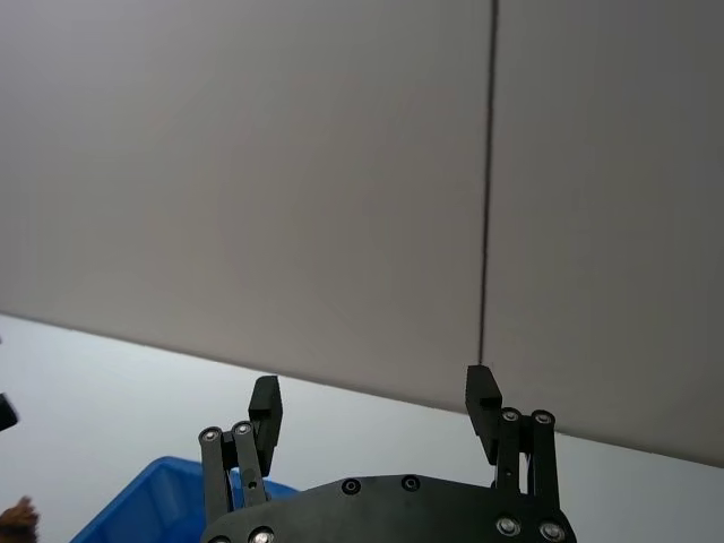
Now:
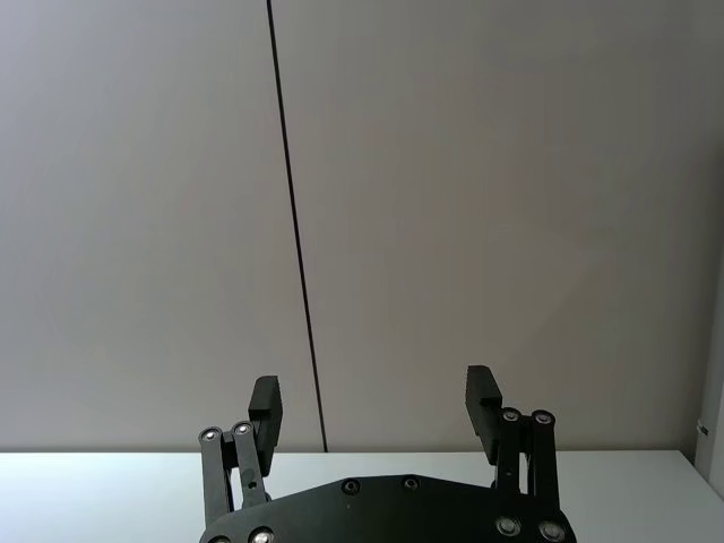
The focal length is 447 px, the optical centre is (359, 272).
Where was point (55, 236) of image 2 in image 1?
[234, 158]
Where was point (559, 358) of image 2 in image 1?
out of view
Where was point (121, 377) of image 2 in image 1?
[281, 304]
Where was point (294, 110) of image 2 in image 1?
[510, 18]
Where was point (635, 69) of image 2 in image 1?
out of view
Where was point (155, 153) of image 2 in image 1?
[339, 71]
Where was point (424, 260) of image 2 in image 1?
[649, 220]
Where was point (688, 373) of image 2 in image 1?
out of view
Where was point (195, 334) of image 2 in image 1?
[357, 272]
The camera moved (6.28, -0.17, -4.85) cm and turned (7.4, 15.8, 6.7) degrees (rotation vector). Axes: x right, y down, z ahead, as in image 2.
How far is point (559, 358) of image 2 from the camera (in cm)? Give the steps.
Same point in image 1: out of view, so can't triangulate
Depth ≈ 50.8 cm
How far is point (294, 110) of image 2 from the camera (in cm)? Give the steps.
Same point in image 1: (510, 18)
Lens distortion: small
Corrected for the turn = (510, 18) rotated by (-7.4, -15.8, -6.7) degrees = (353, 91)
Parallax in x = 353 - 294 = 59 px
Pixels from centre = 353 - 359 = -6 px
Depth = (focal length * move right - pixels from centre * move ahead) / parallax = (447 * 6.28 - (-6) * (-4.85)) / 59 = (2807.16 - 29.1) / 59 = 2778.06 / 59 = 47.1 cm
